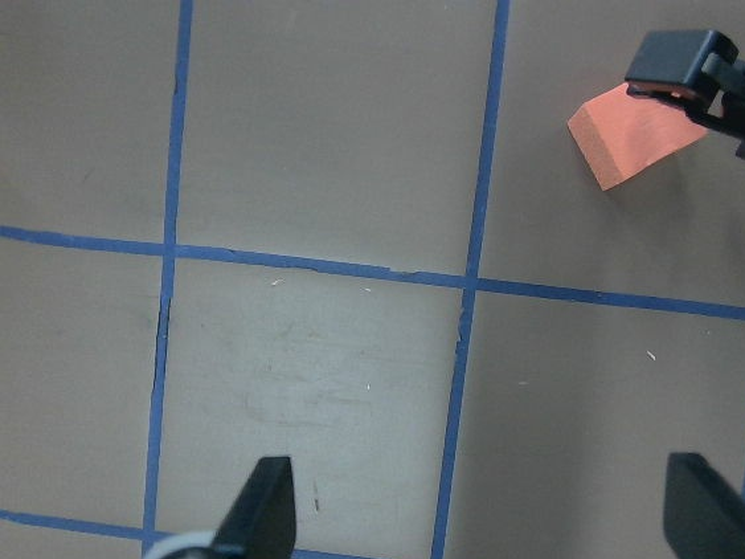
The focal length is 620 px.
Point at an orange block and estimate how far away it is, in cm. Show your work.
Position in the image: (622, 133)
Edge pixels: (615, 89), (655, 162)
Size in pixels = sqrt((655 - 615)^2 + (162 - 89)^2) = 83 px
True size ≈ 5.6 cm
Distance = focal length * true size / size in pixels = 620 * 5.6 / 83 = 41.8 cm
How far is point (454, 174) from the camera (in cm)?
47.8
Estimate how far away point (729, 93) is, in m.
0.289
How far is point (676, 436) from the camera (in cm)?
49.2
